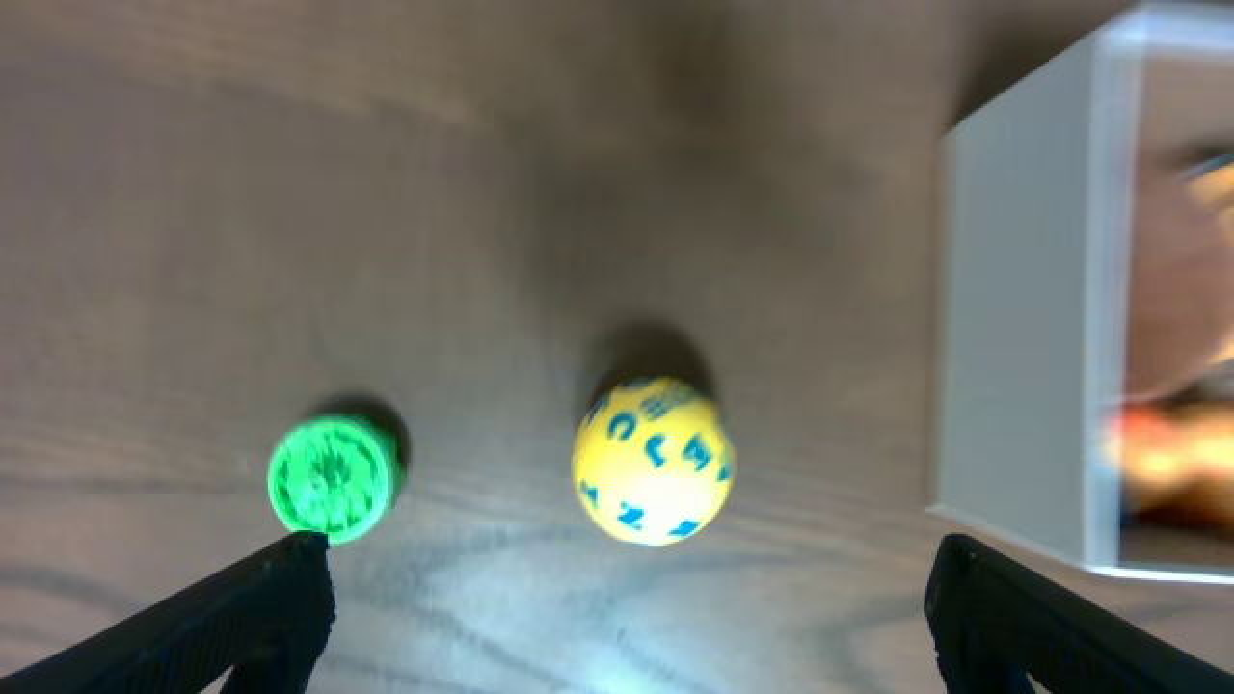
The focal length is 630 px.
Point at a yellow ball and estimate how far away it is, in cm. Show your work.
Location: (652, 450)
Endpoints: (653, 378), (653, 544)
Size in pixels = 544 - 378 = 166 px
Actual size: about 6.4 cm
Distance = focal length * actual size / size in pixels = 630 * 6.4 / 166 = 24.3 cm
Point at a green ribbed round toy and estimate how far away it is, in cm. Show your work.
Location: (336, 475)
Endpoints: (268, 480), (400, 480)
Size in pixels = 400 - 268 = 132 px
Actual size: about 5.3 cm
Distance = focal length * actual size / size in pixels = 630 * 5.3 / 132 = 25.3 cm
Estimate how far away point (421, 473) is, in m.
0.287
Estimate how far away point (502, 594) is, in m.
0.287
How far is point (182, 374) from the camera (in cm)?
28.4
